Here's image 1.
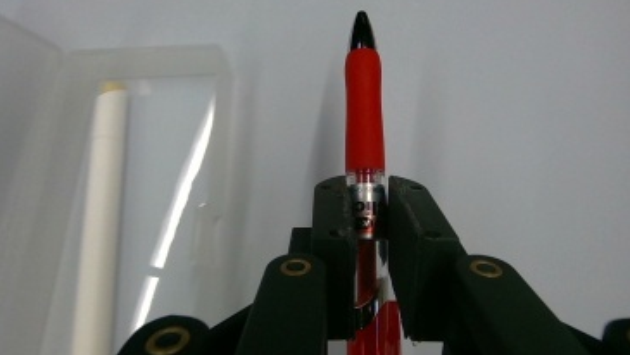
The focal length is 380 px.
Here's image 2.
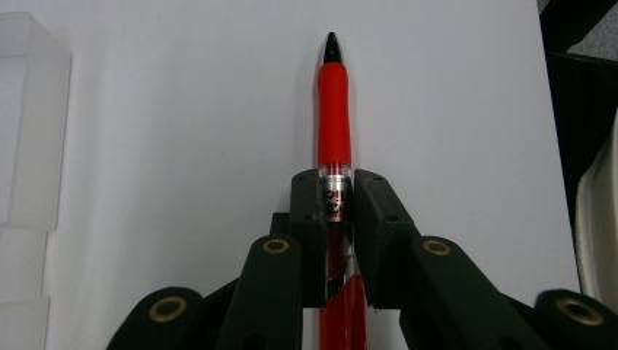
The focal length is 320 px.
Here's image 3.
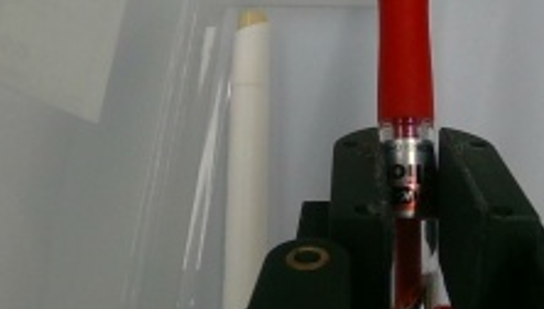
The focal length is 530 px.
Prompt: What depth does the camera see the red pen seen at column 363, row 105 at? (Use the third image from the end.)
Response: Roughly 9.3cm from the viewpoint.

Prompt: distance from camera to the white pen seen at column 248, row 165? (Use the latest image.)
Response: Its depth is about 16.8cm.

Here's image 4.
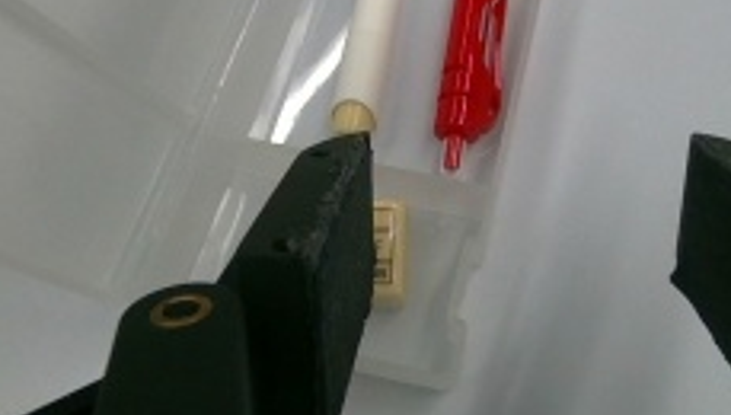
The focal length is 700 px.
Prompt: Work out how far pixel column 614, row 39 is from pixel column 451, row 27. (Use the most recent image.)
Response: About 4.6cm.

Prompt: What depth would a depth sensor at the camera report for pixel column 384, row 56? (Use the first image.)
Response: I'd estimate 18.0cm.

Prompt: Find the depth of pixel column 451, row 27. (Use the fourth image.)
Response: It's roughly 18.0cm from the lens.

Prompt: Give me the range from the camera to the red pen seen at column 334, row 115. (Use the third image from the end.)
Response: That's 9.3cm.

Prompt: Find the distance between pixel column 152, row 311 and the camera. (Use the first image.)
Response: 15.2cm, roughly.

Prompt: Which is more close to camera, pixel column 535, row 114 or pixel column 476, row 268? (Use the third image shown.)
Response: The closer one is pixel column 476, row 268.

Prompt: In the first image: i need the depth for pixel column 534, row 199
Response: The camera is 15.0cm from pixel column 534, row 199.

